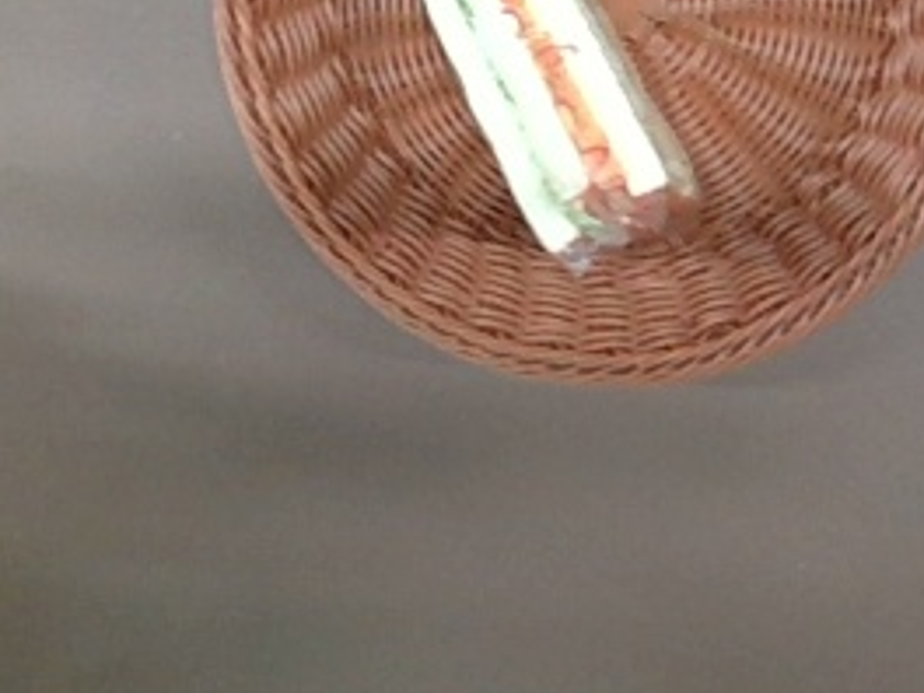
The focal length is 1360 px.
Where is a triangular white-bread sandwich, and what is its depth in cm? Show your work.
Pixel: (589, 152)
Edge pixels: (471, 110), (611, 38)
Span in the image = sqrt((611 - 471)^2 + (110 - 38)^2) = 157 px
Actual span: about 5.5 cm
Distance from the camera = focal length * actual span / span in the image = 1360 * 5.5 / 157 = 47.6 cm
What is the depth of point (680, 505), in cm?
62.2
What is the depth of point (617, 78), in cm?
46.3
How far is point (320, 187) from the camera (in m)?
0.528
